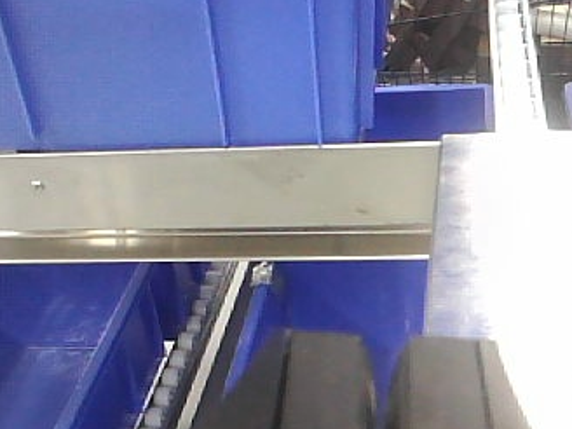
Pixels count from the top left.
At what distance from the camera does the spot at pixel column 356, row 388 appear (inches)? 4.3 inches.
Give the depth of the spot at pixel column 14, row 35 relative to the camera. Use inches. 22.4 inches.
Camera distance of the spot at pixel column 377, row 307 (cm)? 118.7 centimetres.
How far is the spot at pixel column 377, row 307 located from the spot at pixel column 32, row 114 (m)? 0.684 metres.
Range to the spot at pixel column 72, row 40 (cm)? 56.5 centimetres.
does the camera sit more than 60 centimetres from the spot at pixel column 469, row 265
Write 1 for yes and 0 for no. 0
